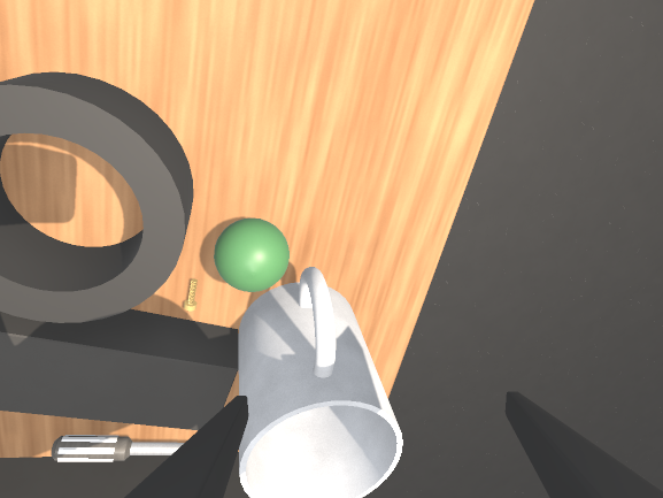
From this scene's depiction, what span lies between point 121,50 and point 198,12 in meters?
0.042

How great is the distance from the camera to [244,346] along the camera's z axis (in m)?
0.269

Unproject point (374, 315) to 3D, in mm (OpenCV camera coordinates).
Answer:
(31, 49, 319)

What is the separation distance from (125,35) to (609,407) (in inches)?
74.02

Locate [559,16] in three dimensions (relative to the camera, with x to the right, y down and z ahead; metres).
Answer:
(0.471, -0.480, 0.884)

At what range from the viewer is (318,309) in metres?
0.211

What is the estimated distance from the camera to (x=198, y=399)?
0.270 meters

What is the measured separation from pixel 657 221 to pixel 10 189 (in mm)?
1449

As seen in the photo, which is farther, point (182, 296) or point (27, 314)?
point (182, 296)

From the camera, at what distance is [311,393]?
205 millimetres

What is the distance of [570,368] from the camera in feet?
4.631

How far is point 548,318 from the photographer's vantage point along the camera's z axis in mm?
1283

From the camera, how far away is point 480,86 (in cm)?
25.5

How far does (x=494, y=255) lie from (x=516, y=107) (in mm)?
380

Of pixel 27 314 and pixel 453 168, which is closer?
pixel 27 314

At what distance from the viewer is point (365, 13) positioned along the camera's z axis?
0.226 m
